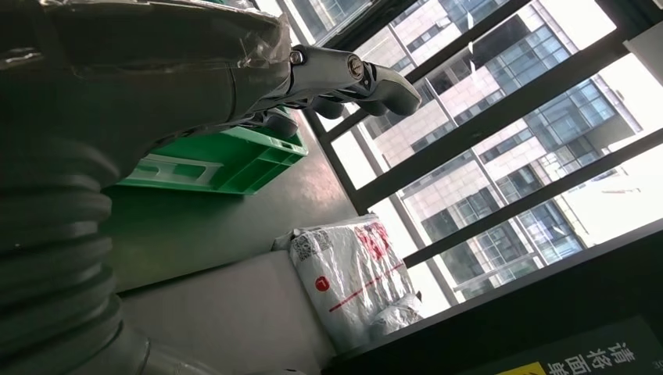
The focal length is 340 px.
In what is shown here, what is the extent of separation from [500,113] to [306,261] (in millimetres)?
2449

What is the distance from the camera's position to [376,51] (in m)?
2.934

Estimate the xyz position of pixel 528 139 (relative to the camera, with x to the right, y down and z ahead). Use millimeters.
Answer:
(1410, -362, 2411)

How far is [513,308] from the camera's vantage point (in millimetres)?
280

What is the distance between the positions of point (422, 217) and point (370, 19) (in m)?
1.770

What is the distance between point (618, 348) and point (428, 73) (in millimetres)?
2756

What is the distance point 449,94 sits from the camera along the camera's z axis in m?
2.650

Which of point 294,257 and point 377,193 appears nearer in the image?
point 294,257

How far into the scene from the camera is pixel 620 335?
245 mm

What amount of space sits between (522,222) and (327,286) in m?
2.454

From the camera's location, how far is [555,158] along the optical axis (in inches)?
91.87

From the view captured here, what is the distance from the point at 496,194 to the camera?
8.197ft

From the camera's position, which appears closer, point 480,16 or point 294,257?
point 294,257

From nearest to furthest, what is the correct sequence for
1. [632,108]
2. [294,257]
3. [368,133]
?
[294,257]
[632,108]
[368,133]

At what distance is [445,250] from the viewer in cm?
265.8

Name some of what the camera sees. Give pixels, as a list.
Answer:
- delivery box [227,160]

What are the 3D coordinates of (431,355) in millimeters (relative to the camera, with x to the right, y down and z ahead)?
(90, 151, 305)

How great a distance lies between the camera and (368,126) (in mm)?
2943
